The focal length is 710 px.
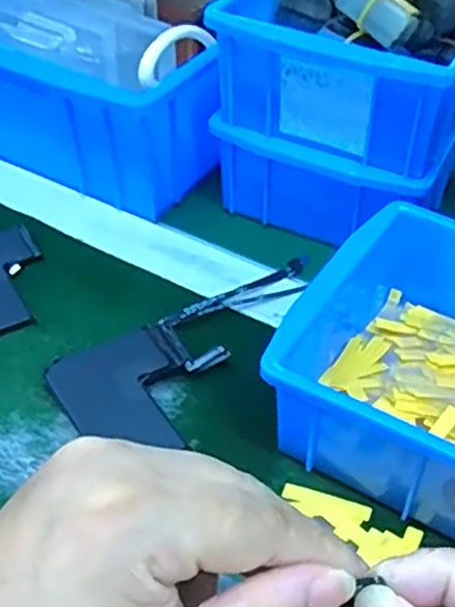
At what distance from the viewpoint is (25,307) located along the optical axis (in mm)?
394

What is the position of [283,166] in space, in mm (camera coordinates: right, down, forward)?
(33, -79, 429)

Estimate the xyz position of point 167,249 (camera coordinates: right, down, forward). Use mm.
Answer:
(-35, -31, 434)

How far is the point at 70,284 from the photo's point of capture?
411 millimetres

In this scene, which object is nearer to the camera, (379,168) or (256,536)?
(256,536)

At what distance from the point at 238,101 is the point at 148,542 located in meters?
0.30

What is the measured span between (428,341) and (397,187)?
9.0 centimetres

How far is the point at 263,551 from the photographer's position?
16.8 centimetres

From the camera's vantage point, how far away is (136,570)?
152 mm

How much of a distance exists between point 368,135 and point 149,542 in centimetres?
27.9

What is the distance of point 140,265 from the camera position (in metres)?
0.42

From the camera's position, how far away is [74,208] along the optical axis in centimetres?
46.3

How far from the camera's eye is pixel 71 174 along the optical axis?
474mm

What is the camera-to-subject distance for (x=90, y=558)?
0.15 metres

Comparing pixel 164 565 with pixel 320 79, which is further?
pixel 320 79

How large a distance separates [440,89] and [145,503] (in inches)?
10.66

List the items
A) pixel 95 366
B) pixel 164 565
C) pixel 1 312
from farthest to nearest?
pixel 1 312 → pixel 95 366 → pixel 164 565

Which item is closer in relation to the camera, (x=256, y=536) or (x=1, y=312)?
(x=256, y=536)

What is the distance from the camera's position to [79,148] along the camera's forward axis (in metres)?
0.45

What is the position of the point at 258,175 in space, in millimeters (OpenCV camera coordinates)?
(19, -75, 436)

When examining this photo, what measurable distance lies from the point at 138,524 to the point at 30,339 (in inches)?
9.47

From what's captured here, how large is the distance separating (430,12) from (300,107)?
8.6cm

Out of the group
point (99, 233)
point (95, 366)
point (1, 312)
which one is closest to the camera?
point (95, 366)
